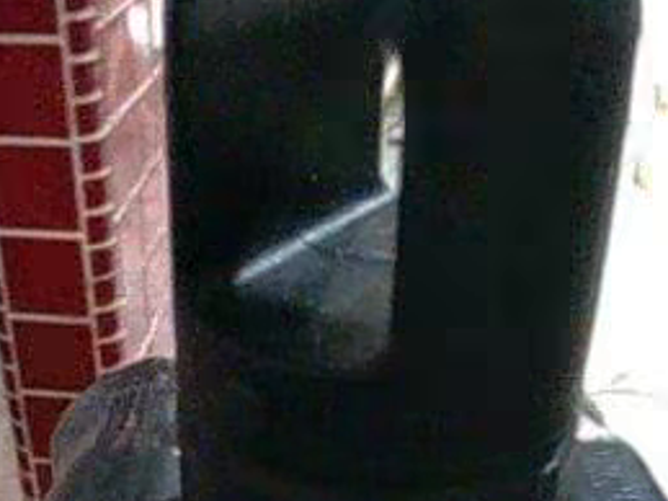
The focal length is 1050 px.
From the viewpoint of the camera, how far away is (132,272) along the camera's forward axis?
0.591m

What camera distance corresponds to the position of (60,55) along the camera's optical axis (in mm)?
499

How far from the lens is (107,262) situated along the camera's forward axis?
550 millimetres

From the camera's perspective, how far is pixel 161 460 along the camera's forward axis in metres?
0.068

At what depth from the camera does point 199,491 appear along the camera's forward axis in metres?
0.060

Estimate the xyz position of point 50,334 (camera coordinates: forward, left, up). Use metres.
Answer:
(0.571, 0.158, -0.046)

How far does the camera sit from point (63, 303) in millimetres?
560

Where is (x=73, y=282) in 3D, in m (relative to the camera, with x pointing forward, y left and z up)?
(0.553, 0.140, -0.017)

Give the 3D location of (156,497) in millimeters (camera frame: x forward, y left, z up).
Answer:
(65, 11, -16)

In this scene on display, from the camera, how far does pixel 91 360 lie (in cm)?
57.4

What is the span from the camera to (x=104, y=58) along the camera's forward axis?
511mm

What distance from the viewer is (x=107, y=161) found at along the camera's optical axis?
529mm
